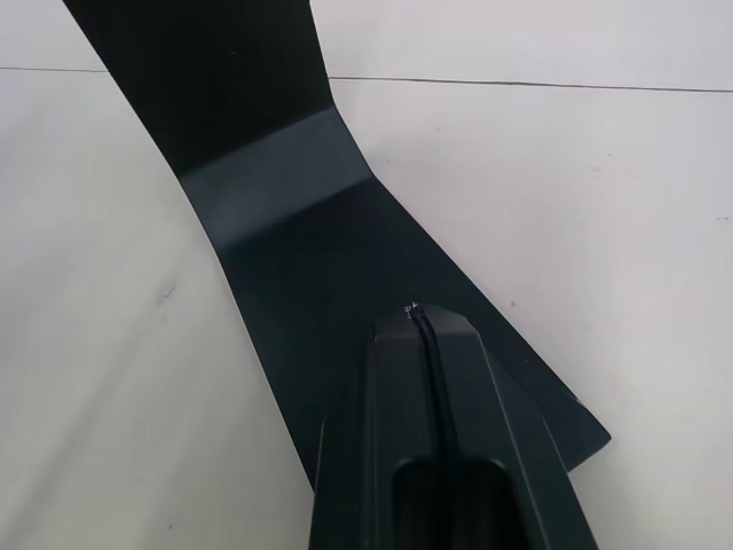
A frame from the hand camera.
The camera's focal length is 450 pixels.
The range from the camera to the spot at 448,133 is 6 inches.
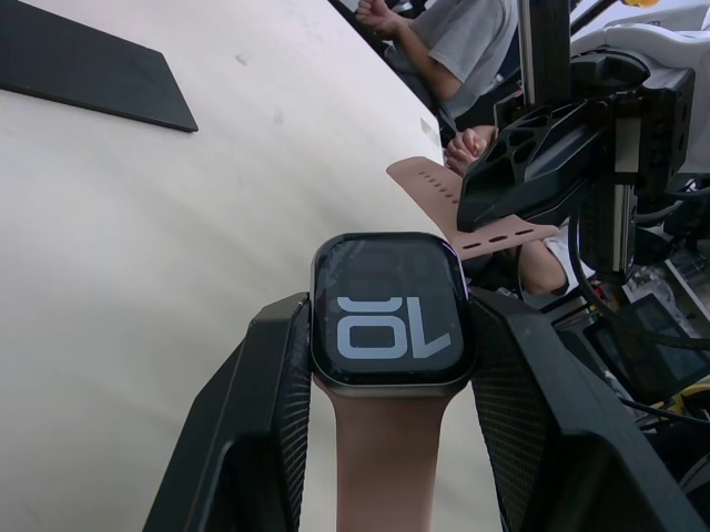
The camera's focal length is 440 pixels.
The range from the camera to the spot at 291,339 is 3 inches.
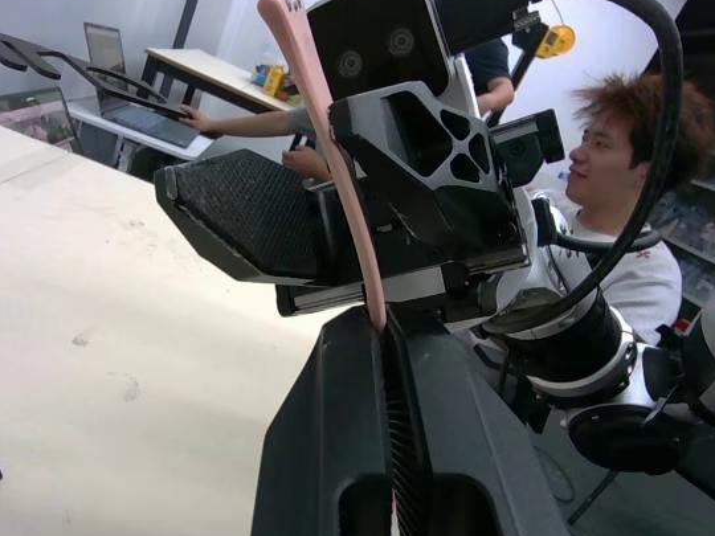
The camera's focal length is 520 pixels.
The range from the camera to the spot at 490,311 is 6 inches.
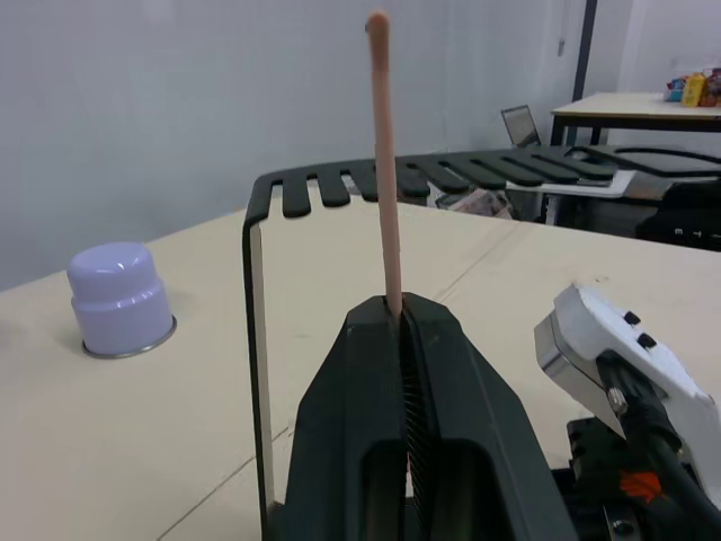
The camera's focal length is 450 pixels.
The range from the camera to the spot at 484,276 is 18 inches.
